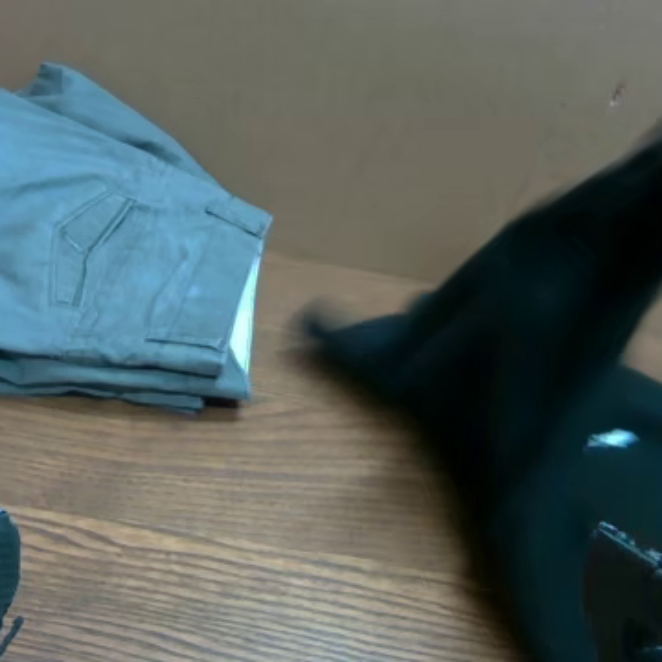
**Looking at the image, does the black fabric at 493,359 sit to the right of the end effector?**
yes

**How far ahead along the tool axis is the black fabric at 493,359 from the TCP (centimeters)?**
21.3 centimeters

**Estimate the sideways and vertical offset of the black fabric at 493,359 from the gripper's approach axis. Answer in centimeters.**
right by 10.2 centimeters, down by 8.3 centimeters

